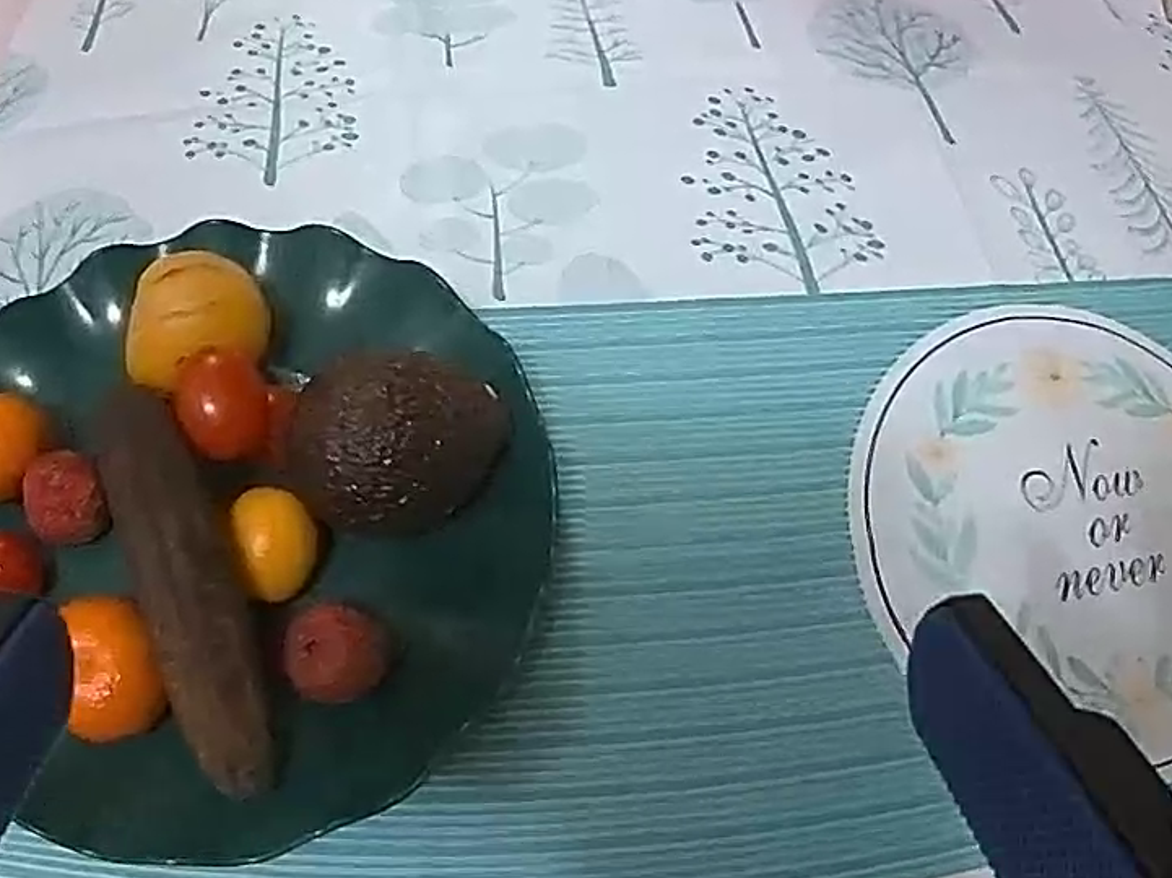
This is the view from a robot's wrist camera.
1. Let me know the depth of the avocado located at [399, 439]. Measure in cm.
roughly 29.2 cm
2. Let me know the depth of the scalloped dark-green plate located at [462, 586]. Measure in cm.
roughly 30.6 cm
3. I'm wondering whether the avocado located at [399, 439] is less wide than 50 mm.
no
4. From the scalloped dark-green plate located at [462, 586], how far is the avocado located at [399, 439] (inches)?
roughly 2.1 in
